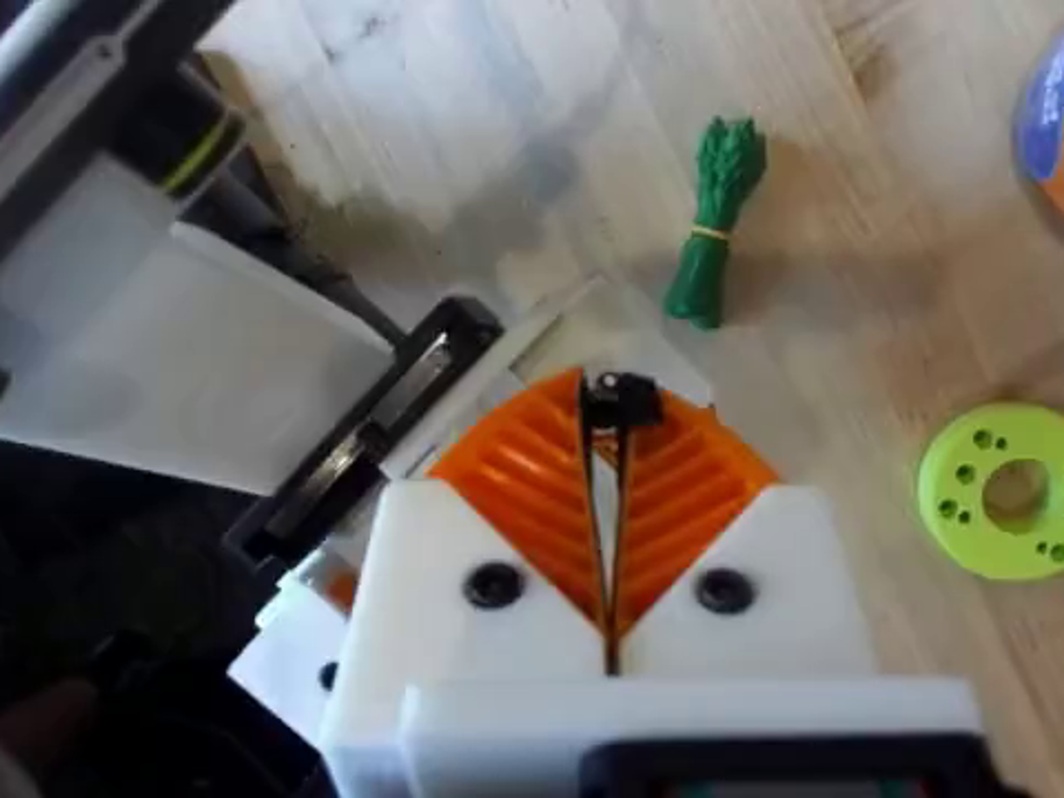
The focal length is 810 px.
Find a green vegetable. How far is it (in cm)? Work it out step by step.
Position in the image: (717, 189)
Edges: (694, 324), (740, 119)
Size in the image = √((740 − 694)² + (324 − 119)²) = 210 px
Real size ≈ 10.2 cm
Distance = focal length × real size / size in the image = 810 × 10.2 / 210 = 39.3 cm
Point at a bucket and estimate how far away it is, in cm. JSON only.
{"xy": [1062, 136], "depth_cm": 34.2}
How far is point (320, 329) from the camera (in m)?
0.212
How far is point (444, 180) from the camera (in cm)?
43.8
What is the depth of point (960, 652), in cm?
43.9
